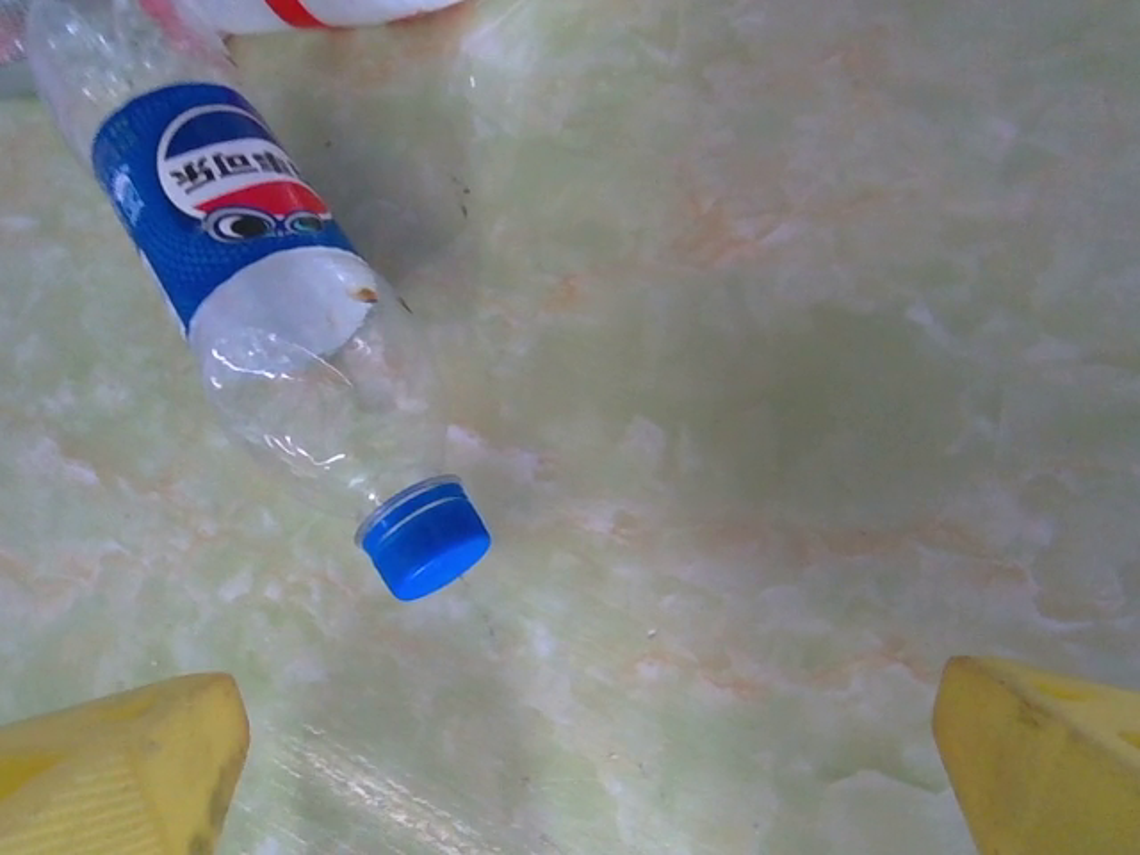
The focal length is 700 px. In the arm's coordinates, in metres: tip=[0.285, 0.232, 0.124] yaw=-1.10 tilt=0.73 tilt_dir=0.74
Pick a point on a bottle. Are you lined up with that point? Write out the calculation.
Bottle: at (317, 373)
Spot straight below the gripper: (680, 653)
Gap right in the image ≈ -0.083 m
Gap up in the image ≈ 0.075 m
Image right, in the arm's axes = (cos(yaw), sin(yaw)) = (cos(-1.10), sin(-1.10)) = (0.454, -0.891)
Image up, in the arm's axes = (-sin(yaw), cos(yaw)) = (0.891, 0.454)
Move = gap right * image right + gap up * image up = -0.083 * (0.454, -0.891) + 0.075 * (0.891, 0.454) = (0.029, 0.108) m
Goal = tip + move = (0.285, 0.232) + (0.029, 0.108) = (0.314, 0.340) m
Length of the move = sqrt(0.029^2 + 0.108^2) = 0.112 m
Lined up (within 0.02 m)? 0.112 >= 0.02, so no
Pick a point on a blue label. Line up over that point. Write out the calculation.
Blue label: at (211, 196)
Spot straight below the gripper: (680, 653)
Gap right in the image ≈ -0.116 m
Gap up in the image ≈ 0.129 m
Image right, in the arm's axes = (cos(yaw), sin(yaw)) = (cos(-1.10), sin(-1.10)) = (0.454, -0.891)
Image up, in the arm's axes = (-sin(yaw), cos(yaw)) = (0.891, 0.454)
Move = gap right * image right + gap up * image up = -0.116 * (0.454, -0.891) + 0.129 * (0.891, 0.454) = (0.062, 0.162) m
Goal = tip + move = (0.285, 0.232) + (0.062, 0.162) = (0.347, 0.394) m
Length of the move = sqrt(0.062^2 + 0.162^2) = 0.173 m
Already lined up (within 0.02 m)? 0.173 >= 0.02, so no
